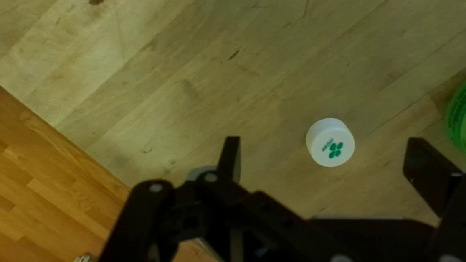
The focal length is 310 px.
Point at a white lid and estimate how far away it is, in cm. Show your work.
Position in the image: (330, 145)
Endpoints: (317, 121), (342, 163)
Span in the image = √((342 − 317)² + (163 − 121)²) = 49 px
Physical span ≈ 3.2 cm
Distance from the camera = focal length × physical span ÷ span in the image = 310 × 3.2 ÷ 49 = 20.2 cm
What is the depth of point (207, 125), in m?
0.204
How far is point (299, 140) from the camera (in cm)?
21.3
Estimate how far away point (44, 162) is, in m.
1.199
